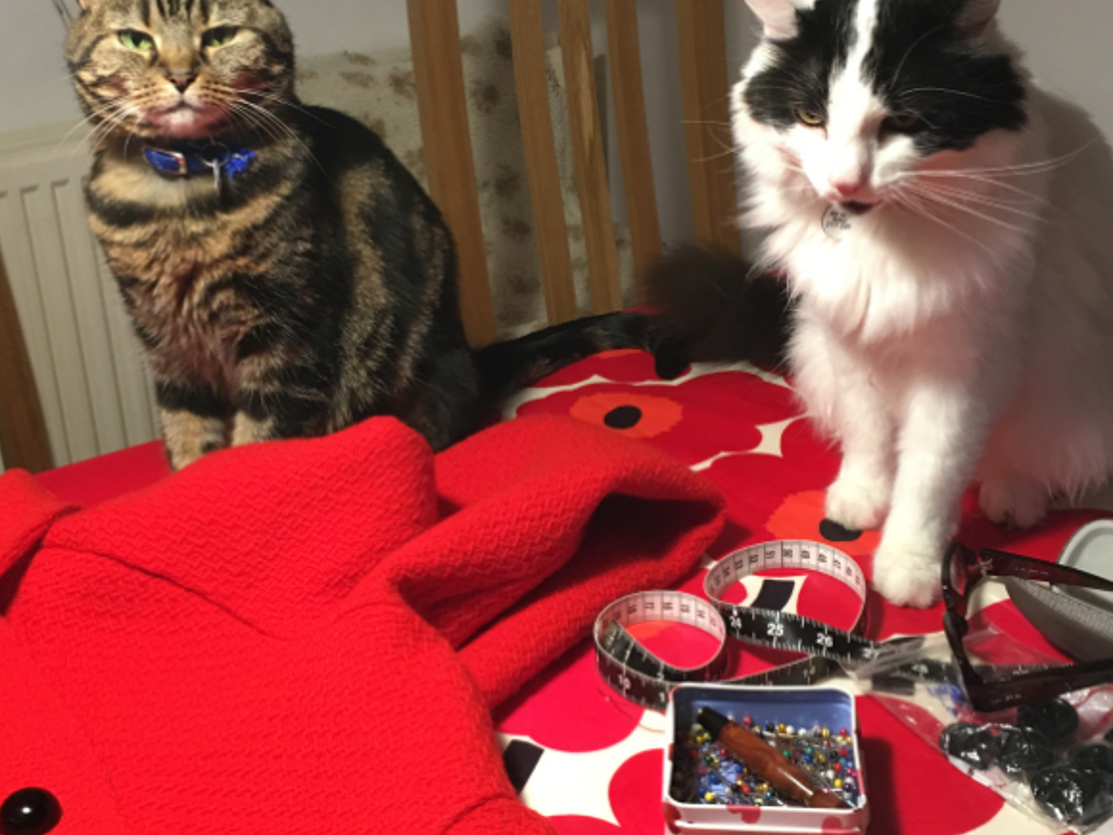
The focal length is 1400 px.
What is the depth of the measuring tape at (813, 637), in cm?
92.4
